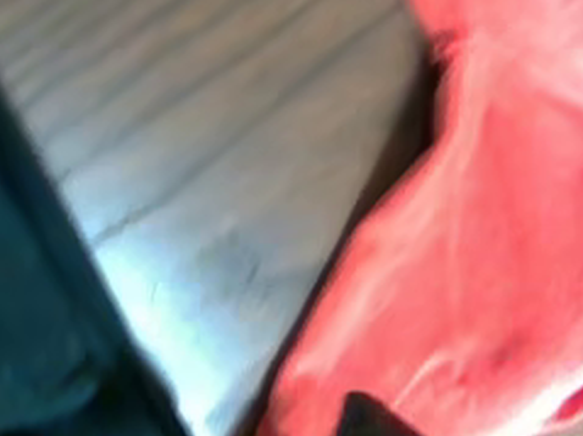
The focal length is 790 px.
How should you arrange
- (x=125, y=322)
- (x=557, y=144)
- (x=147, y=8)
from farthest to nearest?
(x=557, y=144), (x=125, y=322), (x=147, y=8)

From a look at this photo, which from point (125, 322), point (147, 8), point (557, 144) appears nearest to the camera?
point (147, 8)

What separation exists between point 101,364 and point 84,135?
0.055 metres

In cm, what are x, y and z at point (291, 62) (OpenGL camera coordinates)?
(-0.1, 3.3, -17.1)

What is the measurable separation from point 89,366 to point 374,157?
82mm

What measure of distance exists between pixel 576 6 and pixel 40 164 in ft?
0.400

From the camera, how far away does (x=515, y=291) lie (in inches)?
8.26

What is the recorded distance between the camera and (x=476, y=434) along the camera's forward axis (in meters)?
0.223

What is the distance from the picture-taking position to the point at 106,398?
181 millimetres

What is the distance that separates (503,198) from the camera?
20.2 cm

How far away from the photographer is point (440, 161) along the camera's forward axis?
0.624ft

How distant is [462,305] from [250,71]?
0.083 m

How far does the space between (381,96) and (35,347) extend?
0.096 metres

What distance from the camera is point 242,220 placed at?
182 millimetres

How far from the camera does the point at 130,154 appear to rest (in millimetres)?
162

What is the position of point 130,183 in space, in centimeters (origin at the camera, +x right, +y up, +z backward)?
(-3.4, 0.7, -16.5)

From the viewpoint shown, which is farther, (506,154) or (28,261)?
(506,154)

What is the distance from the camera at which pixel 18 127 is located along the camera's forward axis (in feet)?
0.487

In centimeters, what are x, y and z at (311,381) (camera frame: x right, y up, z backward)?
(0.4, -4.0, -20.4)

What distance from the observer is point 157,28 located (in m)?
0.154

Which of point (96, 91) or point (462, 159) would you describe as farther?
point (462, 159)

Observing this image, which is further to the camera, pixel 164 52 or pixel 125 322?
pixel 125 322

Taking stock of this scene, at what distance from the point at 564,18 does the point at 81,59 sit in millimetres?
108
